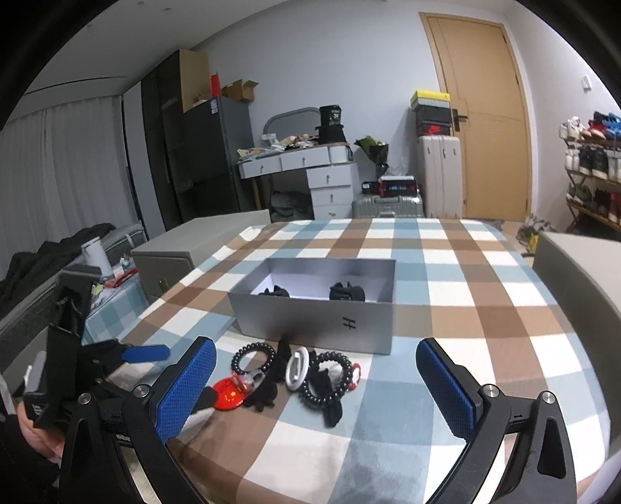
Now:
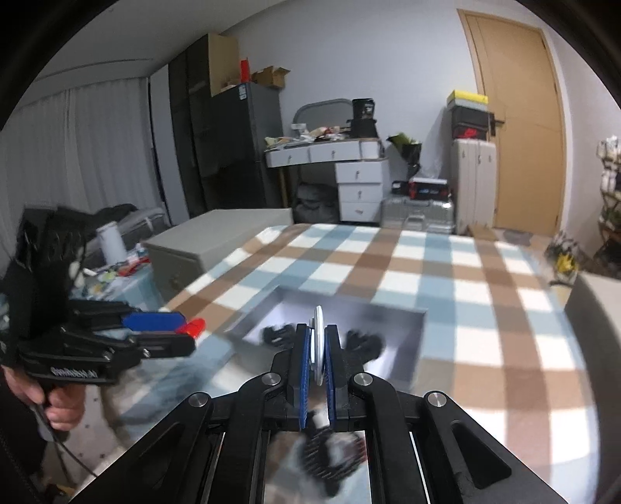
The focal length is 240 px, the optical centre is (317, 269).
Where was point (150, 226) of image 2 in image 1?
[131, 242]
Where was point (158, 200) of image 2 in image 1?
[134, 219]
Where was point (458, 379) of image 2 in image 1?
[435, 318]
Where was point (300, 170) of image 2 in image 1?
[272, 179]
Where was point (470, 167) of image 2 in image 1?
[436, 162]
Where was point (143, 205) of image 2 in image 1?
[121, 224]
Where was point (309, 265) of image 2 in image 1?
[292, 251]
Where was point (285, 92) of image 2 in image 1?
[254, 105]
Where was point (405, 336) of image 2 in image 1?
[382, 285]
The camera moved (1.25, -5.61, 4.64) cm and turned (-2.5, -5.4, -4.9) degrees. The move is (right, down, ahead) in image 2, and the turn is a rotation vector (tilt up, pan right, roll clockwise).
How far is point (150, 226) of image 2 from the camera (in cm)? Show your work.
Match in image 1: (131, 242)
Lens distortion: too large to triangulate
Estimated depth ≈ 141.4 cm
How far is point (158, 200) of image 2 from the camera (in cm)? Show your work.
Match in image 1: (134, 219)
Lens distortion: too large to triangulate
Estimated depth ≈ 268.2 cm
